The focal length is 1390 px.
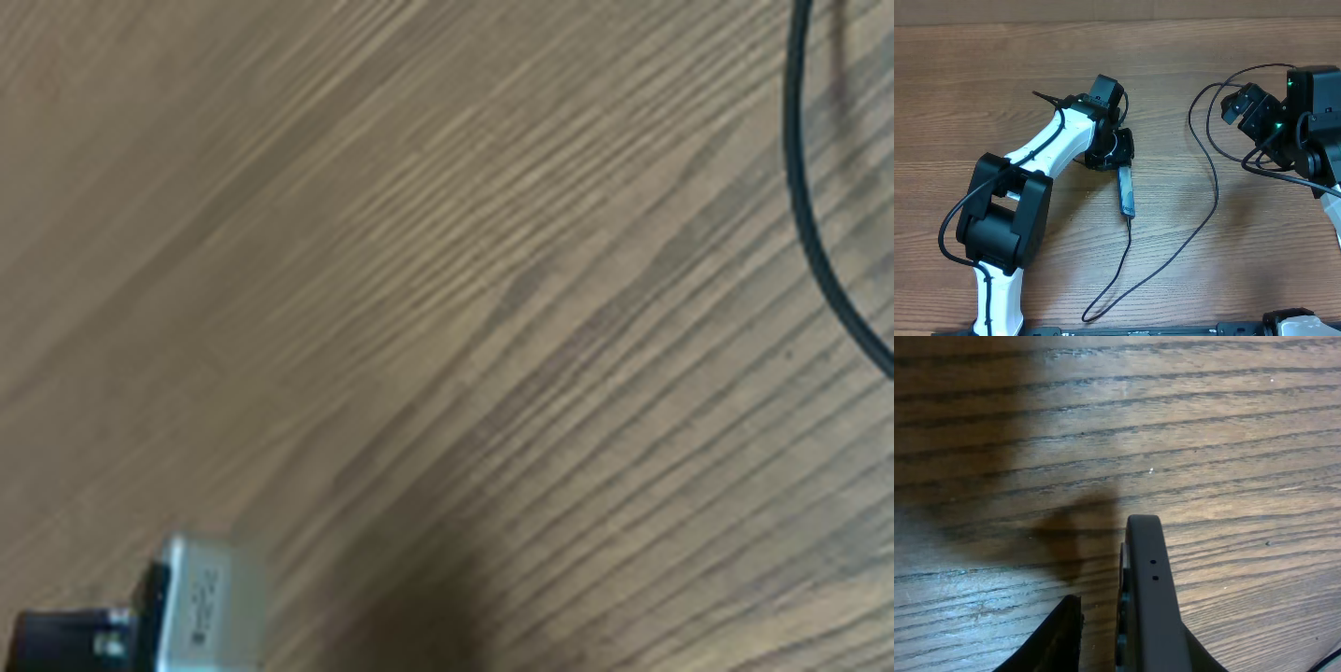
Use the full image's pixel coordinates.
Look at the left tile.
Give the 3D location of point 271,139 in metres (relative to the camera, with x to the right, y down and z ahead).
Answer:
(-0.056, -0.067, 0.492)

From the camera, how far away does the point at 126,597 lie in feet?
1.762

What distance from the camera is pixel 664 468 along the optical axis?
1.252ft

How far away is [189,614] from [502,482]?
111 mm

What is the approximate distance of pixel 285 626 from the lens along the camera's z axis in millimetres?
482

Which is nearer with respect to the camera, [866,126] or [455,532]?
[866,126]

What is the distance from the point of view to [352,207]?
0.466m

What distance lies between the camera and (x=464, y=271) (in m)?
0.432

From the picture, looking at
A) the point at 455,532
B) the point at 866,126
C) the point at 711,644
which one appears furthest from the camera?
the point at 455,532

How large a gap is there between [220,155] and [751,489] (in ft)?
0.779

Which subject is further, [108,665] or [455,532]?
[455,532]

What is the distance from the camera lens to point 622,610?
0.390 metres

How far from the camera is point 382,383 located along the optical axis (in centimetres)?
45.5

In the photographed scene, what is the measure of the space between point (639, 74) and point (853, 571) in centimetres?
15.1

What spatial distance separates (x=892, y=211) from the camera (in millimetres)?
337

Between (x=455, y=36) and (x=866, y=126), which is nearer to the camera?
(x=866, y=126)

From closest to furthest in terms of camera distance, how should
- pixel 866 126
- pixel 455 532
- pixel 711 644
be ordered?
1. pixel 866 126
2. pixel 711 644
3. pixel 455 532

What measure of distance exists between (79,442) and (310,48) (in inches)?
7.09

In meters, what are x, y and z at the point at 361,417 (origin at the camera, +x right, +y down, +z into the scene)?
(-0.025, 0.026, 0.460)

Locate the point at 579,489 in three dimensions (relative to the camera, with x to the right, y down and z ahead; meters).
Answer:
(0.039, 0.044, 0.401)

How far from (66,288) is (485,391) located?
0.691ft

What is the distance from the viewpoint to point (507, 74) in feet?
1.391

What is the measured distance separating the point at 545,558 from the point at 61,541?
23.0 cm
